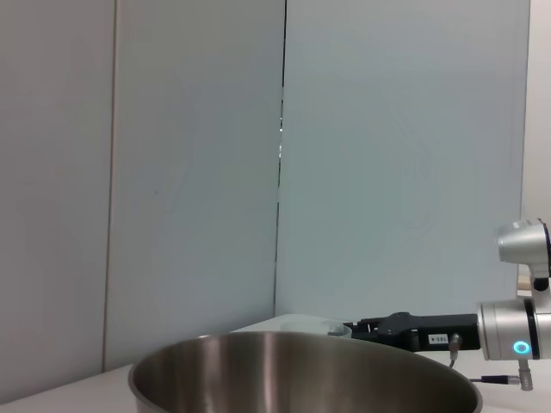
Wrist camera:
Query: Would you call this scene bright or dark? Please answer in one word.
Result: Bright
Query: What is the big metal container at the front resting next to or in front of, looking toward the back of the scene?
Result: The metal container is in front of tall, pale wall panels.
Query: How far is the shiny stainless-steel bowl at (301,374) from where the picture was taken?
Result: It's about 0.428 m away.
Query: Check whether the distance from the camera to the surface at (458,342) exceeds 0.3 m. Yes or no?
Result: Yes
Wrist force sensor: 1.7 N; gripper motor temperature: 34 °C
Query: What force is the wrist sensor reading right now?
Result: The wrist force sensor is reading 1.7 N.
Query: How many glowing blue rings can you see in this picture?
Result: There is one glowing blue ring.
